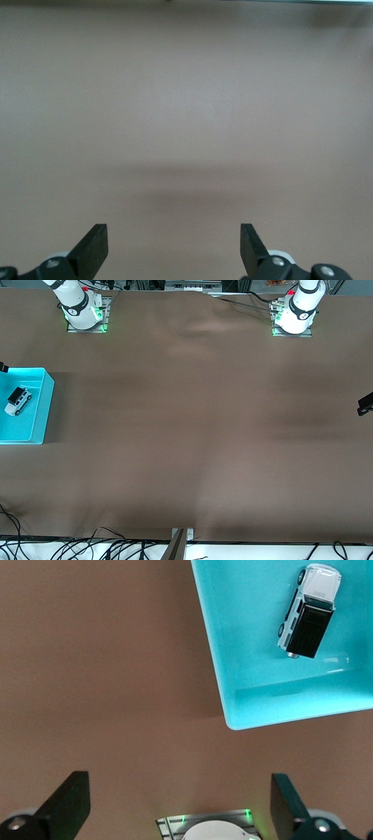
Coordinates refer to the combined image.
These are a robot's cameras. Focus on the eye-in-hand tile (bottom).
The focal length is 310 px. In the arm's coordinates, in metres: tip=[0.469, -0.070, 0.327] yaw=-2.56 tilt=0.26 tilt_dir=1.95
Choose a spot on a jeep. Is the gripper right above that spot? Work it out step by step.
Jeep: at (310, 611)
Where the gripper would land: (205, 627)
Gap right in the picture ~ 0.140 m
Gap up in the picture ~ 0.033 m
Picture right, in the arm's axes = (cos(yaw), sin(yaw)) = (cos(-2.56), sin(-2.56)) = (-0.836, -0.549)
Picture up, in the arm's axes = (-sin(yaw), cos(yaw)) = (0.549, -0.836)
Move = gap right * picture right + gap up * picture up = 0.140 * (-0.836, -0.549) + 0.033 * (0.549, -0.836) = (-0.099, -0.104) m
New position = tip + move = (0.469, -0.070) + (-0.099, -0.104) = (0.370, -0.174) m
Distance to move = sqrt((-0.099)**2 + (-0.104)**2) = 0.144 m
Lined up (within 0.02 m)? 0.144 >= 0.02, so no
